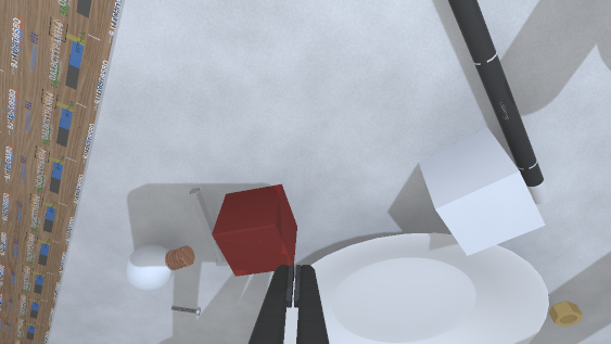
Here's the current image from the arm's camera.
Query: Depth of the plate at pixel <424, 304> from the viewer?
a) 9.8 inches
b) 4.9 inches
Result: a) 9.8 inches
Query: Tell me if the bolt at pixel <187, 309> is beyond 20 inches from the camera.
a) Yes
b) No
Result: b) No
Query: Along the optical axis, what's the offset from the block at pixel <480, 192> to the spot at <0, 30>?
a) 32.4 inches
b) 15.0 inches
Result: a) 32.4 inches
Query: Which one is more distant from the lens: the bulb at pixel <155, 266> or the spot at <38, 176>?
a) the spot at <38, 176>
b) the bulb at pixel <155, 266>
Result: a) the spot at <38, 176>
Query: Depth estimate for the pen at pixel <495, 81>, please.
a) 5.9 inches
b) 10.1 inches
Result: a) 5.9 inches
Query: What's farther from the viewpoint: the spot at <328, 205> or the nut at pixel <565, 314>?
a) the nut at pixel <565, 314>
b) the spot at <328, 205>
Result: a) the nut at pixel <565, 314>
